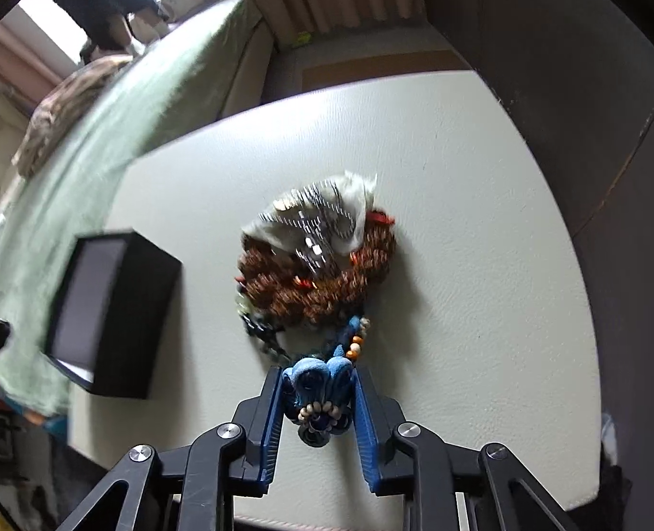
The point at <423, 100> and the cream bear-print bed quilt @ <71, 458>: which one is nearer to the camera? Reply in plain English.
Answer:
I can't find the cream bear-print bed quilt in this picture.
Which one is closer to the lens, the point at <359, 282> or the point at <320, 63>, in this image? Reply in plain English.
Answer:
I'd say the point at <359, 282>.
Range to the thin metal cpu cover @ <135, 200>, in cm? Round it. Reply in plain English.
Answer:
I can't spot any thin metal cpu cover.
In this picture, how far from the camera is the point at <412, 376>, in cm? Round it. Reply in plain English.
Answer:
14 centimetres from the camera.
